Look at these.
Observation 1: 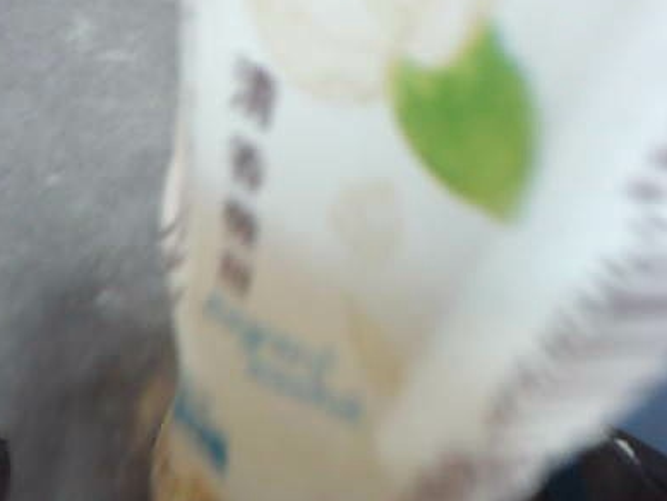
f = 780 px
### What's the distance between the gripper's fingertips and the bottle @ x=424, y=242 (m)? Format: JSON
{"estimate_m": 0.066}

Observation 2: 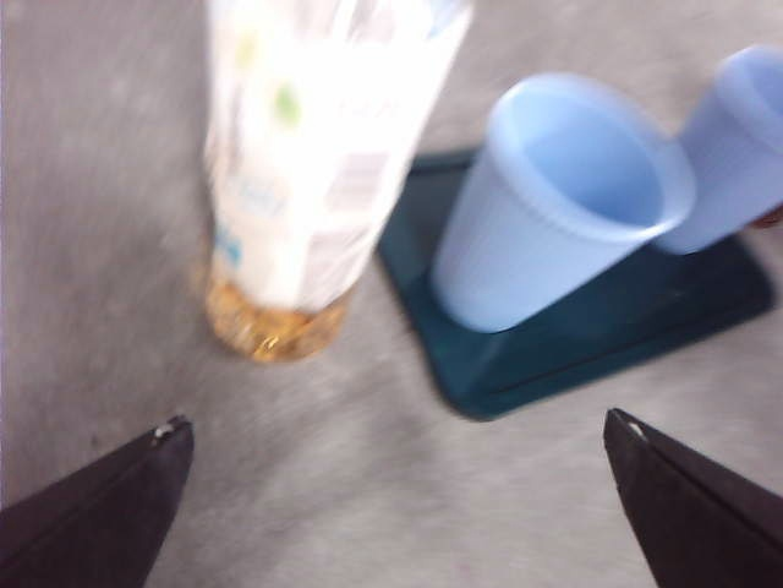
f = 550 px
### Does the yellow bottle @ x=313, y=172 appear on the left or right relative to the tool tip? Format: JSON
{"estimate": "left"}

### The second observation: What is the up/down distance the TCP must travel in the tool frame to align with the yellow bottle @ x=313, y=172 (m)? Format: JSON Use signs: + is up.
{"up_m": 0.050}

